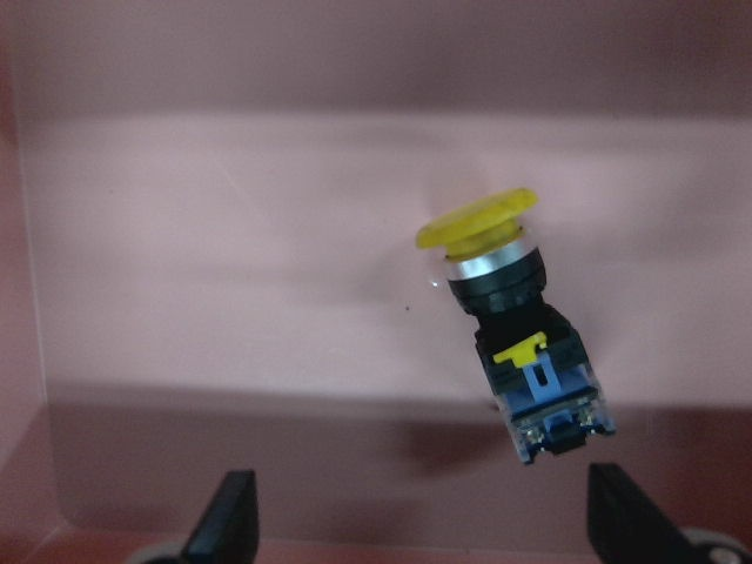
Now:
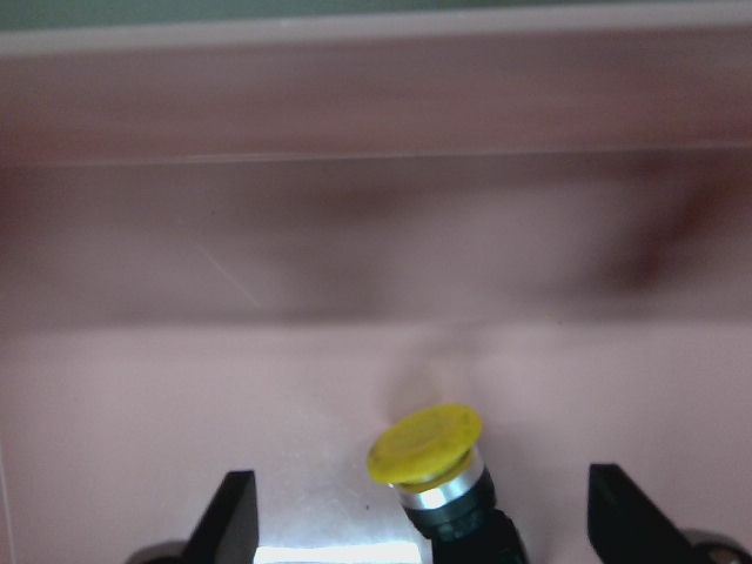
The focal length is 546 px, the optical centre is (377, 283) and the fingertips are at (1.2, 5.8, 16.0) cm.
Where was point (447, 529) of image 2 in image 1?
[498, 297]
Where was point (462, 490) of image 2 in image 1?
[516, 257]
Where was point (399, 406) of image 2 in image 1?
[446, 201]
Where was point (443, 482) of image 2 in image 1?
[497, 247]
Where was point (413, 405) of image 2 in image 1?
[460, 201]
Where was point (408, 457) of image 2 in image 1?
[463, 219]
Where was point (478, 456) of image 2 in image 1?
[532, 234]
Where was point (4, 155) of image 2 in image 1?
out of view
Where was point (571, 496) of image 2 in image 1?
[624, 298]
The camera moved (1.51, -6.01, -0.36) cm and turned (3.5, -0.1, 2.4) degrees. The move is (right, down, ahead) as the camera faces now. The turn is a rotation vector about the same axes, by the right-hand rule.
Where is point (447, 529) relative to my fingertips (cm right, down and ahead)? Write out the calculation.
Same point in image 1: (498, 297)
Lens distortion: small
Corrected for the turn = (498, 297) rotated by (-3.5, 0.1, -2.4) degrees = (501, 325)
Parallax in y = 325 − 529 = -204 px
Pixels from centre = 325 − 283 = 42 px
Depth = (focal length × move down − pixels from centre × move ahead) ÷ parallax = (546 × (-6.01) − 42 × (-0.36)) ÷ (-204) = (-3281.46 − (-15.12)) ÷ (-204) = -3266.34 ÷ (-204) = 16.0 cm
Right of the camera = (x − centre x) × depth ÷ focal length = (447 − 377) × 16.0 ÷ 546 = 2.1 cm
Down from the camera = (y − centre y) × depth ÷ focal length = (529 − 283) × 16.0 ÷ 546 = 7.2 cm
From the fingertips = (right, down, depth) − fingertips = (2.1, 7.2, 16.0) − (1.2, 5.8, 16.0) = (0.9, 1.4, 0.0) cm
Is that point where the fingertips would close? maybe
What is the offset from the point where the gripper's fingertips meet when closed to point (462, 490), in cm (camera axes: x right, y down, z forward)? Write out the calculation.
Same point in image 1: (516, 257)
Lens distortion: small
Corrected for the turn = (516, 257) rotated by (-3.5, 0.1, -2.4) degrees = (516, 285)
Parallax in y = 285 − 490 = -205 px
Pixels from centre = 285 − 283 = 2 px
Depth = (focal length × move down − pixels from centre × move ahead) ÷ parallax = (546 × (-6.01) − 2 × (-0.36)) ÷ (-205) = (-3281.46 − (-0.72)) ÷ (-205) = -3280.74 ÷ (-205) = 16.0 cm
Right of the camera = (x − centre x) × depth ÷ focal length = (462 − 377) × 16.0 ÷ 546 = 2.5 cm
Down from the camera = (y − centre y) × depth ÷ focal length = (490 − 283) × 16.0 ÷ 546 = 6.1 cm
From the fingertips = (right, down, depth) − fingertips = (2.5, 6.1, 16.0) − (1.2, 5.8, 16.0) = (1.3, 0.3, 0.0) cm
Is that point where the fingertips would close? yes
